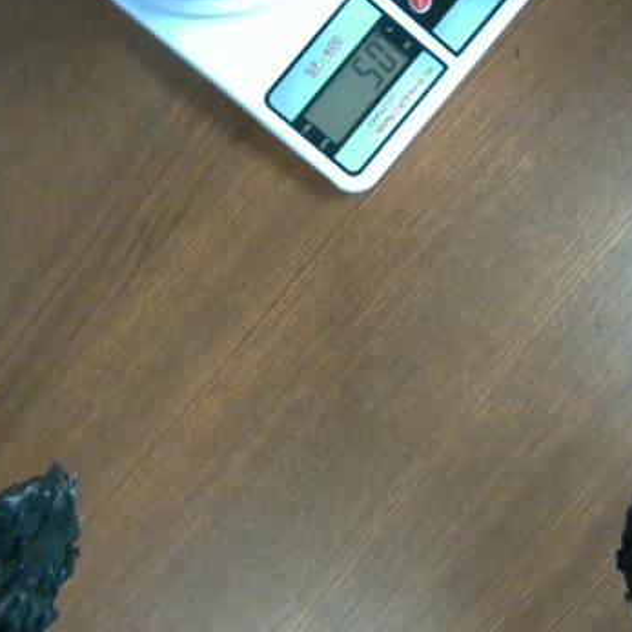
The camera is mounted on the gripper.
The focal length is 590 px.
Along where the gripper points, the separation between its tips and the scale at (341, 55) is 22.2 cm.
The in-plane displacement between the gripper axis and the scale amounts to 0.8 cm to the left and 5.6 cm up.
